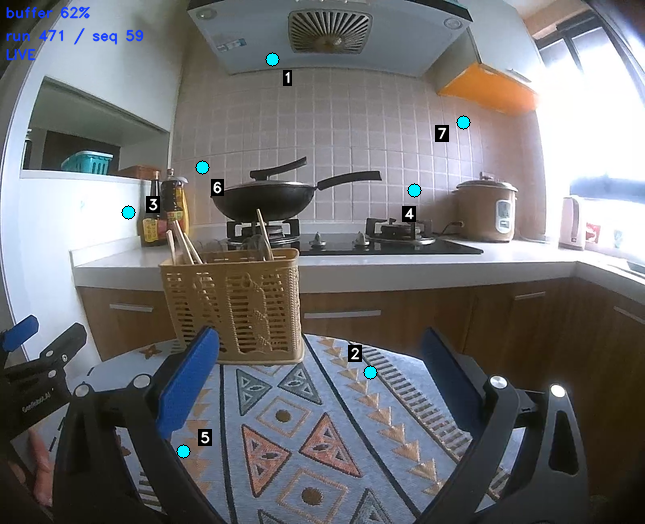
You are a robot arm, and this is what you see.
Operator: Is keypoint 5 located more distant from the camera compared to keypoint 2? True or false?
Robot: False
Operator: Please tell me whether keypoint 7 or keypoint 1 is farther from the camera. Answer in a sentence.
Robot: It's keypoint 7.
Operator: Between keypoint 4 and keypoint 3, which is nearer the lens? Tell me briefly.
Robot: Should be keypoint 3.
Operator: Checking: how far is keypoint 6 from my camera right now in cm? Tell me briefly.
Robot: Estimated at 92.0 cm.
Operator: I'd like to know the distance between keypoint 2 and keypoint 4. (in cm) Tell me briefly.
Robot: 88.7 cm
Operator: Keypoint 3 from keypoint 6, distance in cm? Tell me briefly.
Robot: Looks like 38.4 cm.
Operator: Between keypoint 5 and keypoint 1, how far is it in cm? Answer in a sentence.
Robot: That's roughly 121.3 cm.
